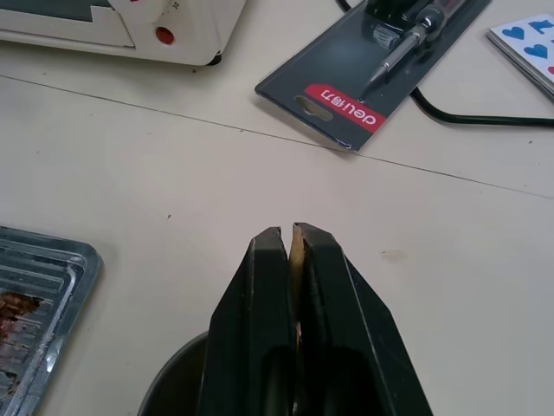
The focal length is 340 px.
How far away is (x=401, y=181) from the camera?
235mm

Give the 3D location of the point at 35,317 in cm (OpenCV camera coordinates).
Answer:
(-13.0, 6.0, 18.5)

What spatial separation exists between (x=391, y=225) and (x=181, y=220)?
0.14 metres

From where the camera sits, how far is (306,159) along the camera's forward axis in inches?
9.48

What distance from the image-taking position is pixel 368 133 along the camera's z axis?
236 millimetres

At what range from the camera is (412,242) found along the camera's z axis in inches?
8.33

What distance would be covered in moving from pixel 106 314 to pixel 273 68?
220 mm

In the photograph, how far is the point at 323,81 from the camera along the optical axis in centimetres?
26.1

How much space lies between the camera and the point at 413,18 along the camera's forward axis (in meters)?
0.28

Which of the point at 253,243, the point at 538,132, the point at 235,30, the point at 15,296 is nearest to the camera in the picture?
the point at 253,243

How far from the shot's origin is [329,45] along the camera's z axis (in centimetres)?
28.1

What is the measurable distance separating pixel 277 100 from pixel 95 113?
146 millimetres

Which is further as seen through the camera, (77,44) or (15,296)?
(77,44)

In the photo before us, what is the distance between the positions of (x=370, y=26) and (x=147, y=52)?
0.611ft

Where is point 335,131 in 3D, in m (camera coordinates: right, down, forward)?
(0.044, -0.053, 0.238)

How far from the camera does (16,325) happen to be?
7.23 inches

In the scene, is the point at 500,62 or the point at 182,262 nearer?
the point at 182,262

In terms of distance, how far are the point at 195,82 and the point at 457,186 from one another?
214 mm

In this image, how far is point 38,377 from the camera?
17.0 cm

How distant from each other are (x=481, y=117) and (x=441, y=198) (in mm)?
76

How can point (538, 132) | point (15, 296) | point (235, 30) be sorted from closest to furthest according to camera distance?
point (15, 296), point (538, 132), point (235, 30)

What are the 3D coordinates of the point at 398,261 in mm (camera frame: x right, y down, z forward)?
(76, 32, 206)

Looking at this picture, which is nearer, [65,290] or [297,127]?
[65,290]
